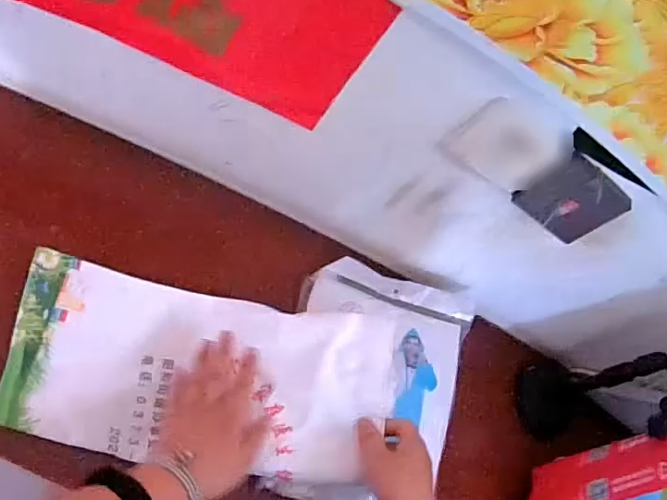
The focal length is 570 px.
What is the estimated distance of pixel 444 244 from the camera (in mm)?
632

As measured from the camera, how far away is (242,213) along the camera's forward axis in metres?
0.658

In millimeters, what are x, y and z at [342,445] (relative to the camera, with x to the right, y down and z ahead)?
(12, 185, 522)

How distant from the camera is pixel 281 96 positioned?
1.679 ft

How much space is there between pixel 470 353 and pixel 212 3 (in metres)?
0.535

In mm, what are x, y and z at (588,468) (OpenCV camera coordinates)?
(301, 238, 572)

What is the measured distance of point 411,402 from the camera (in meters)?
0.590

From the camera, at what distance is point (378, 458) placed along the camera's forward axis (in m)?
0.496

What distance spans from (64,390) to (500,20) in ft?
1.543

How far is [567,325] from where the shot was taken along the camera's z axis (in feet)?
2.263

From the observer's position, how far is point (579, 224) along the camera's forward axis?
538mm

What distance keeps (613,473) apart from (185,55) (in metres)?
0.614

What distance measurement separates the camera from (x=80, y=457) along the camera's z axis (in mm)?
448

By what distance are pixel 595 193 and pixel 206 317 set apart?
0.394m

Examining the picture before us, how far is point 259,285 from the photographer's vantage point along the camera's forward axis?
2.015 ft

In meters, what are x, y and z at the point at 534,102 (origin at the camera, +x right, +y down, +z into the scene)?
(0.168, -0.122, 0.440)
